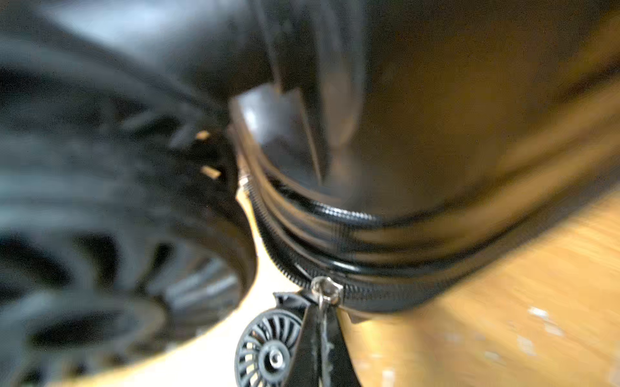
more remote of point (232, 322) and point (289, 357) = point (232, 322)
